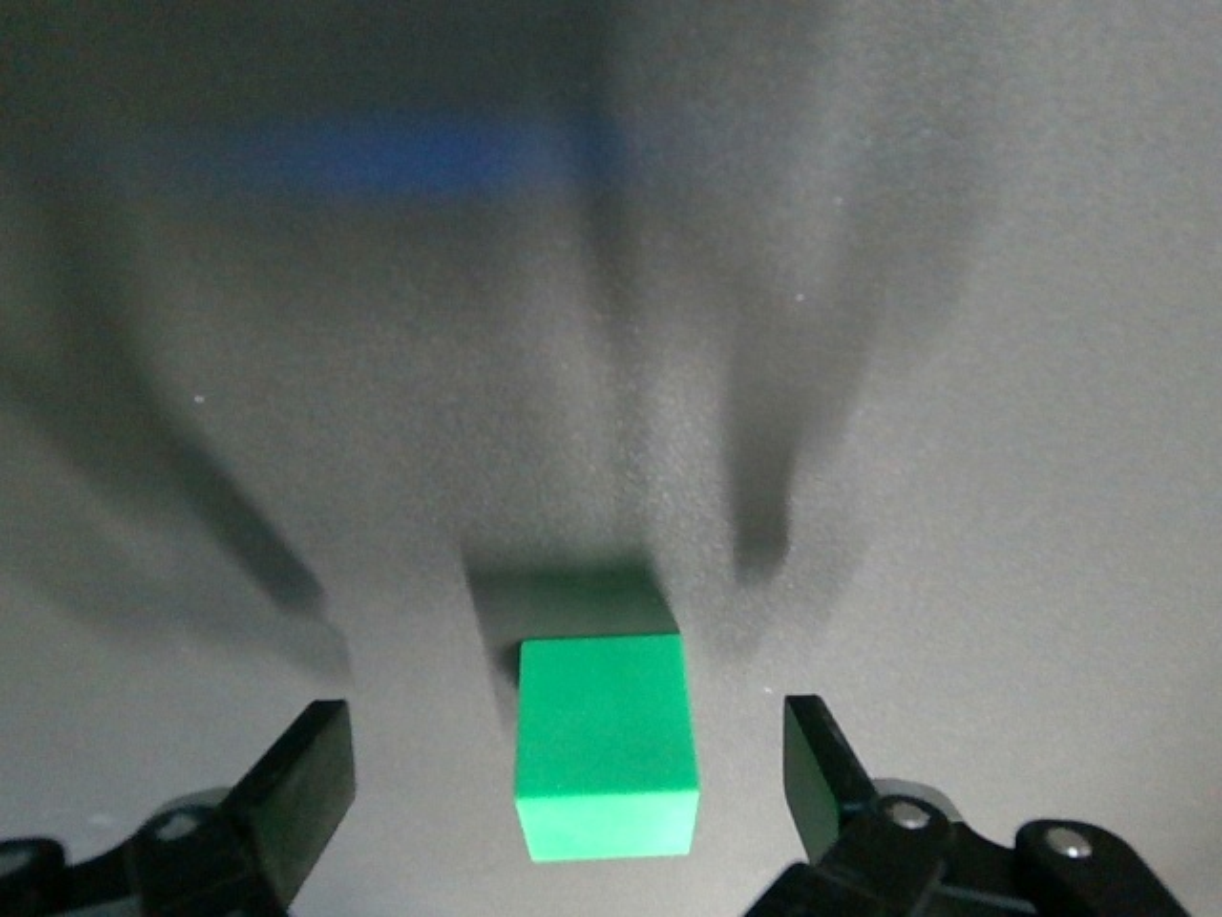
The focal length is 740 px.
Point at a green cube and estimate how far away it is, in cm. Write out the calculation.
Pixel: (608, 784)
Edges: (600, 636), (609, 856)
Size in pixels = √((609 - 600)² + (856 - 636)²) = 220 px
True size ≈ 4.5 cm
Distance from the camera = focal length · true size / size in pixels = 740 · 4.5 / 220 = 15.1 cm
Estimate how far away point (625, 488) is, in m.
0.128
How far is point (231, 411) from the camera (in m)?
0.112
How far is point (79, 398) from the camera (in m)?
0.110
